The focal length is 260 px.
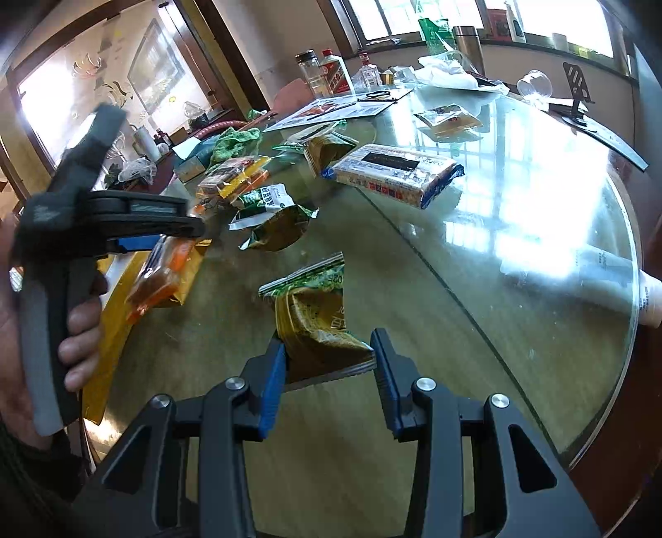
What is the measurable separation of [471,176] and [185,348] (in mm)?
337

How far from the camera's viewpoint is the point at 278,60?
1.39 metres

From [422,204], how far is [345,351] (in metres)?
0.12

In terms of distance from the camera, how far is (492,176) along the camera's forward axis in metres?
0.21

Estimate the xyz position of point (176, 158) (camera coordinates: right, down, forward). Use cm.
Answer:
(-36.1, -27.3, 48.3)

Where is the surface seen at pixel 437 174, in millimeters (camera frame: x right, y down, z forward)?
(83, -75, 172)

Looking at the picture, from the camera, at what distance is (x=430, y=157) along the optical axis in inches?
7.41

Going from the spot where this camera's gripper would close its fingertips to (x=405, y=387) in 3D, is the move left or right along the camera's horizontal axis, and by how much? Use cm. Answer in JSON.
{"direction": "right", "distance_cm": 2.5}

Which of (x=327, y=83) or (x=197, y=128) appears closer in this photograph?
(x=327, y=83)

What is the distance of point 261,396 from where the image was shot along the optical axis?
0.237 feet

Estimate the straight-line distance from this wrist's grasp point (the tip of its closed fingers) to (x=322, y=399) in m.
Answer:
0.05

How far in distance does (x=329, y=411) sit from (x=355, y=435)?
2.3 centimetres

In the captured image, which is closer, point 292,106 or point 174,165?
point 174,165

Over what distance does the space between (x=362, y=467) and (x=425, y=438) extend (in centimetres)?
8.3

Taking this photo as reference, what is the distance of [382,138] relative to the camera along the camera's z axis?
0.31m

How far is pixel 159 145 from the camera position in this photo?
3.789 feet

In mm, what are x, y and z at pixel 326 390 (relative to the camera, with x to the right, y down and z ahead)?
(-1, 74, 149)

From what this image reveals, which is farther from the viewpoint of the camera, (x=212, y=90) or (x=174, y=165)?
(x=212, y=90)

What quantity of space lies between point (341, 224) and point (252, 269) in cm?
9.9

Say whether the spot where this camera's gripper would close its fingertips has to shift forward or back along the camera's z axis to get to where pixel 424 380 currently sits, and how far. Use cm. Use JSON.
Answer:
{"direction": "back", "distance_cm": 5.2}

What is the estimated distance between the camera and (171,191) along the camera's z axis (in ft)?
1.81

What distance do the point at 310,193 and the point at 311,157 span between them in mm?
46

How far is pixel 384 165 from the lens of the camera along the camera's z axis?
0.658 ft

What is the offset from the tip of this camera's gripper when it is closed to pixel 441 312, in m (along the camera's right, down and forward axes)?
(0.072, -0.011, 0.023)

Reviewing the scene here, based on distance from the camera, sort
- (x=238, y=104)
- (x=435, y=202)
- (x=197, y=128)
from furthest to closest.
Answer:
(x=238, y=104), (x=197, y=128), (x=435, y=202)

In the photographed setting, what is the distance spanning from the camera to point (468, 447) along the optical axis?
3.62 inches

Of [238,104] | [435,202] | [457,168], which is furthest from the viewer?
[238,104]
